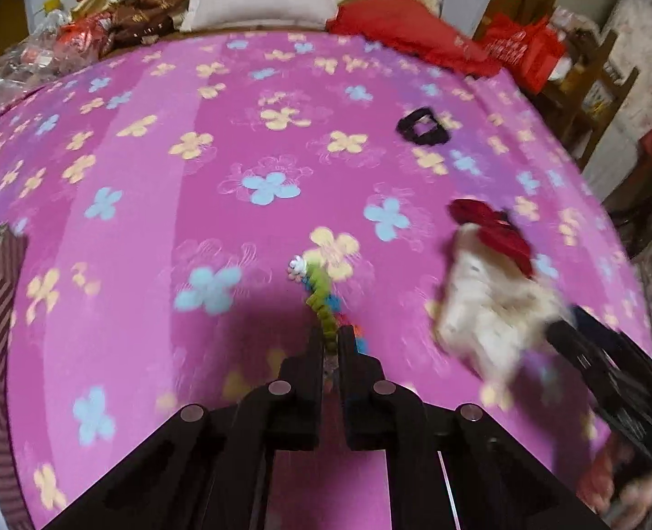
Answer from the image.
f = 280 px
- Depth of pixel (164, 118) minus depth of pixel (425, 303)?
[1] 4.8 cm
[2] 3.2 cm
- [1] 4.8 cm
- Pixel (560, 334) from pixel (425, 303), distance?
[1] 10.3 cm
[2] 20.0 cm
- [1] 10.3 cm
- how far away is pixel (164, 118) from pixel (438, 270)
[1] 31.1 cm
[2] 14.6 cm
- [1] 31.1 cm
- distance from camera to pixel (438, 270)?
[1] 2.2 cm
[2] 4.6 cm
[3] 20.6 cm
[4] 9.8 cm
- [3] 20.6 cm
- Compare the depth of pixel (436, 206) and pixel (310, 82); which is closer to the camera?
[1] pixel (310, 82)
[2] pixel (436, 206)
- [2] pixel (436, 206)
- Looking at this photo, what's the depth of pixel (560, 334)?
[1] 50.0 cm
[2] 13.5 cm
[3] 7.0 cm
[4] 25.9 cm
- [2] 13.5 cm
